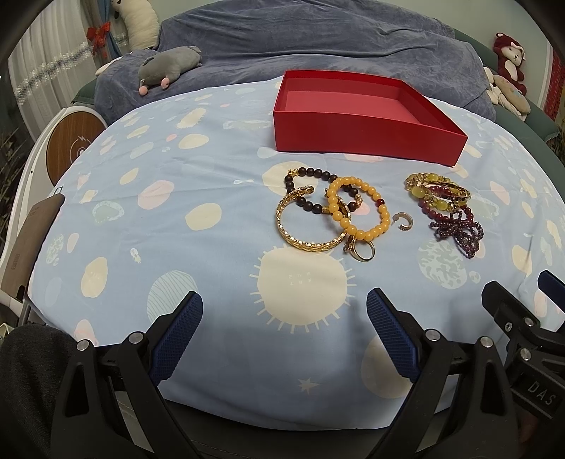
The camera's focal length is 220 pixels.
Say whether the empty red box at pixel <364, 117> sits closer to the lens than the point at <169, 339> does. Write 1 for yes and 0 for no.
0
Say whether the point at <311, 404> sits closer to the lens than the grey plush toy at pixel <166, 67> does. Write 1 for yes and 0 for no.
1
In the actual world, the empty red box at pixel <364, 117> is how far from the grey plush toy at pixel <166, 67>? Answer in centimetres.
107.4
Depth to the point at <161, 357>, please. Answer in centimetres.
6.4
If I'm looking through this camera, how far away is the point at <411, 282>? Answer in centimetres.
13.5
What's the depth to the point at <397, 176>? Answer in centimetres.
20.3
